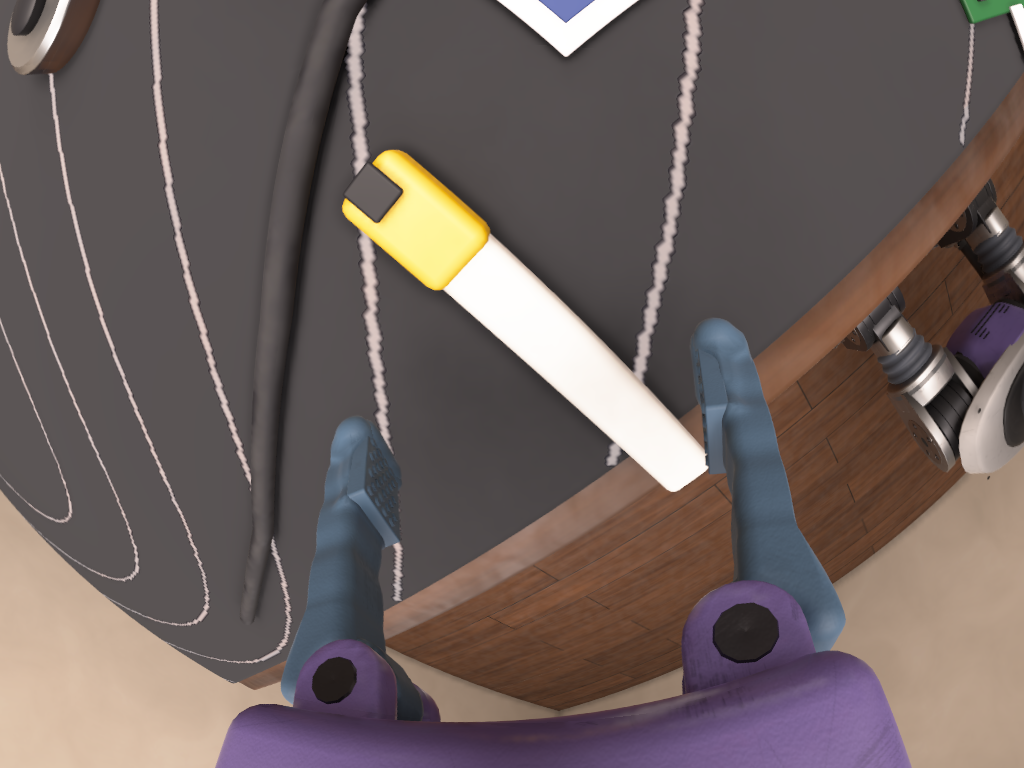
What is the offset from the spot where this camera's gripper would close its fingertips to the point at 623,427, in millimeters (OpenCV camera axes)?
(43, 12, 51)

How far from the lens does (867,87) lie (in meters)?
0.12

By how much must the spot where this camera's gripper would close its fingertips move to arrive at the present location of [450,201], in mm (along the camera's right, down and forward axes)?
(-29, -71, 7)

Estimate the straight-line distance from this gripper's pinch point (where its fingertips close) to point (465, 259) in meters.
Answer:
0.06

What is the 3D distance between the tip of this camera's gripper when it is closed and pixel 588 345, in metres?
0.05

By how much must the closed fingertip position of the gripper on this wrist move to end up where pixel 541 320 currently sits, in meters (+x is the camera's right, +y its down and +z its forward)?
(0.004, -0.031, 0.029)

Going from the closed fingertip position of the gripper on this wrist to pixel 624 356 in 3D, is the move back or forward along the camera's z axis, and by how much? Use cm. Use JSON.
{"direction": "forward", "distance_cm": 5.2}

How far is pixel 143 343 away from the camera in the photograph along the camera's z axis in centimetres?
19.1

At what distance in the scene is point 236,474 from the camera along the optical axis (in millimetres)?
235

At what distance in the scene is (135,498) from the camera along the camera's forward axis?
10.33 inches

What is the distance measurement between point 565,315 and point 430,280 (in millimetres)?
53

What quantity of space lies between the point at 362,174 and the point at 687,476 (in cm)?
19.6

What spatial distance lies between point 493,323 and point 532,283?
0.02 m

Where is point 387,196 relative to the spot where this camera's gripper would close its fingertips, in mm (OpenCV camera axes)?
(-50, -72, 0)

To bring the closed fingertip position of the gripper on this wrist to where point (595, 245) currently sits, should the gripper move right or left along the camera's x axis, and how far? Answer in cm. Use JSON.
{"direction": "right", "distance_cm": 2.7}

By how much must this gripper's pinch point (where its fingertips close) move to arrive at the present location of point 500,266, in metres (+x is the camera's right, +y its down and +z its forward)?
(-0.011, -0.050, 0.019)

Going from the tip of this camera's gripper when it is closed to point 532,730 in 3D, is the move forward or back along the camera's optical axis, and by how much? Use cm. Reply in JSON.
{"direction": "back", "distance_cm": 10.0}

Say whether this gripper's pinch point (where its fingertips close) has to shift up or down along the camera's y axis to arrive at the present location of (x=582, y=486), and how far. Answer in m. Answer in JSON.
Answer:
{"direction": "down", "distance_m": 0.048}

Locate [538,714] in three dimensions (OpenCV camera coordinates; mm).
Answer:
(155, 1938, 2014)

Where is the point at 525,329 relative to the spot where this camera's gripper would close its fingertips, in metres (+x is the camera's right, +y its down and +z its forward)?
(-0.002, -0.028, 0.031)
